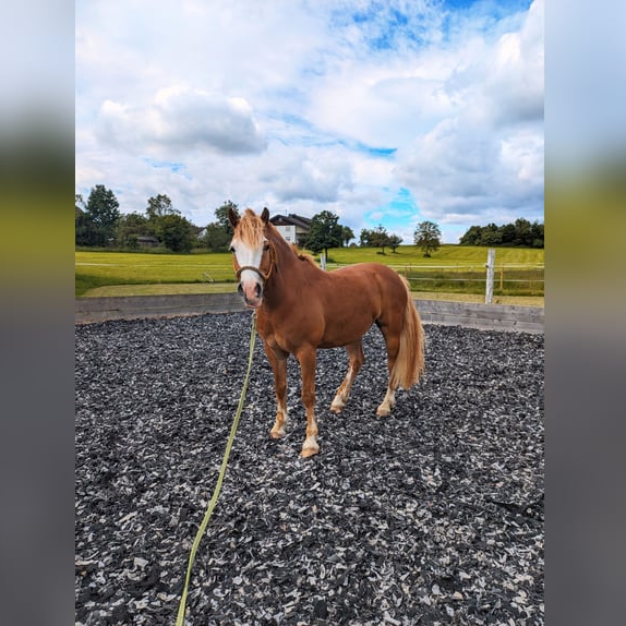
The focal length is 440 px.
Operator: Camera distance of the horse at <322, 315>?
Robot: Close to 305.9 cm.
